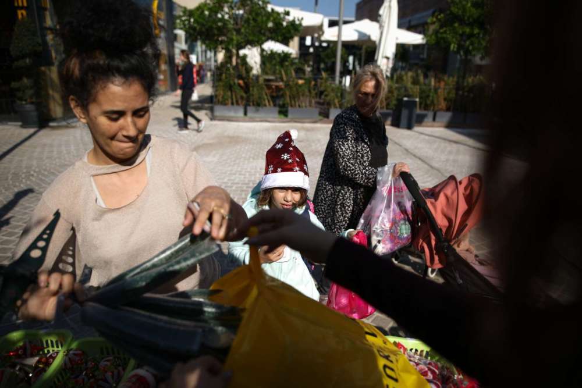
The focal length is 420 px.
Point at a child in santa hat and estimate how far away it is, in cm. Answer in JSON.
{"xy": [281, 196], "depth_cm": 195.4}
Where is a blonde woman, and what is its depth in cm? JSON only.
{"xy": [352, 155], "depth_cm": 229.8}
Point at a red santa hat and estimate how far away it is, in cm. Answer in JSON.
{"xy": [285, 164], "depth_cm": 193.6}
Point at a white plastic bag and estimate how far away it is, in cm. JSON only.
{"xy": [387, 214], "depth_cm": 230.1}
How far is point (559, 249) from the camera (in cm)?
70.0
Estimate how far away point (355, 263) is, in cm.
94.7
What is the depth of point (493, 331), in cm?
78.5
